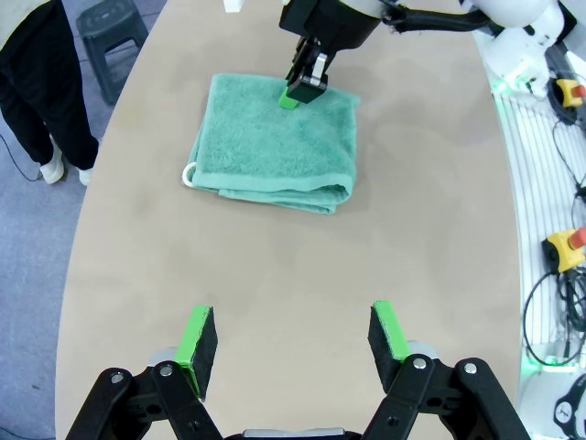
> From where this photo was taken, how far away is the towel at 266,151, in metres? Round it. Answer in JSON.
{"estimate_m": 0.39}
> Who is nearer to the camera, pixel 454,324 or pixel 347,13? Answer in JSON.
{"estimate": "pixel 347,13"}
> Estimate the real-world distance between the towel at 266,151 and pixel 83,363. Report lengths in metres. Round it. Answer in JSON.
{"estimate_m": 0.34}
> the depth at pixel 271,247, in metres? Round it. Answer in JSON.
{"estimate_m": 0.37}
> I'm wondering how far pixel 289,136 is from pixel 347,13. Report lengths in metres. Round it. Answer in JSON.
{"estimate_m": 0.17}
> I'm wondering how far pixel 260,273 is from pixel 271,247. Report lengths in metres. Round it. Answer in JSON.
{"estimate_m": 0.03}
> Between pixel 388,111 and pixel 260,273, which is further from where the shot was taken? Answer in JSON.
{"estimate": "pixel 388,111"}
